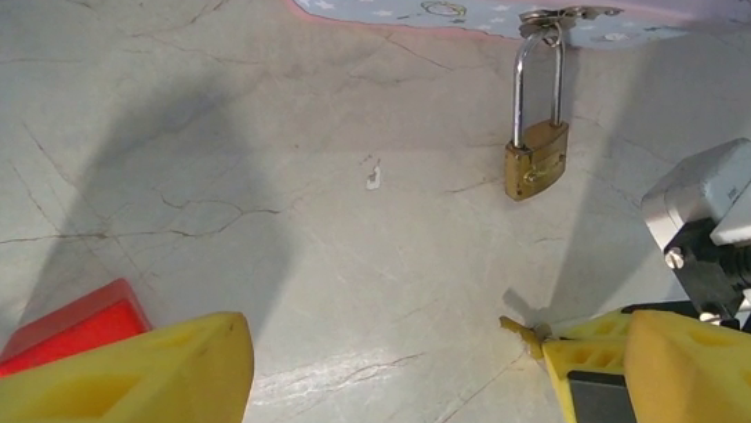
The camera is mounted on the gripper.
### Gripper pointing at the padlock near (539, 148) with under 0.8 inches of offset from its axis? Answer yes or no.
no

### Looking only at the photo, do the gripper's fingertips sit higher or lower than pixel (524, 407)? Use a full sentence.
The gripper's fingertips are higher in the photo.

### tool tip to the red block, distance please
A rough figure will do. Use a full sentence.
The distance separating the red block from the fingertips is 4 inches.

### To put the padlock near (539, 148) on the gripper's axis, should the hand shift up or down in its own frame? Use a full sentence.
For pointing at the padlock near (539, 148), the required vertical shift in gripper coordinates is down.

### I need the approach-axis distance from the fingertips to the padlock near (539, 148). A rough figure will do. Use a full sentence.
For the fingertips to be even with the padlock near (539, 148), the arm must advance 5 inches.

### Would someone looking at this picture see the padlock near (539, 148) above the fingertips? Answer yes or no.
Yes.

